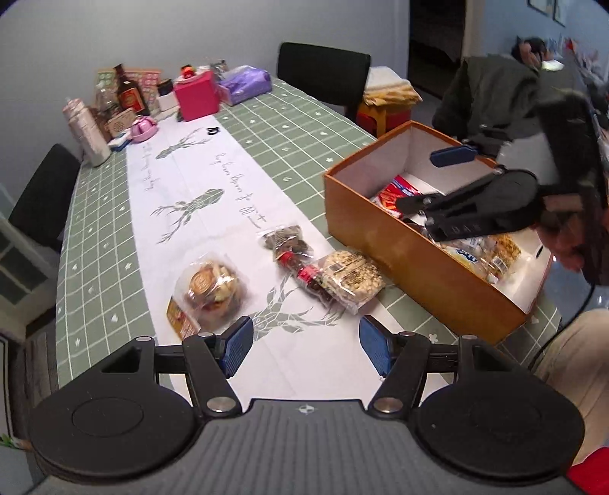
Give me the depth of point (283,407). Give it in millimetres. 54
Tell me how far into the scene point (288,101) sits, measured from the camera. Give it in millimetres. 733
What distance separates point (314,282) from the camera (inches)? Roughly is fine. 14
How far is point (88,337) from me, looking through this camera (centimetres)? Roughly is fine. 36
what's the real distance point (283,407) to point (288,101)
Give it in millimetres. 829
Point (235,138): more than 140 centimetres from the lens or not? No
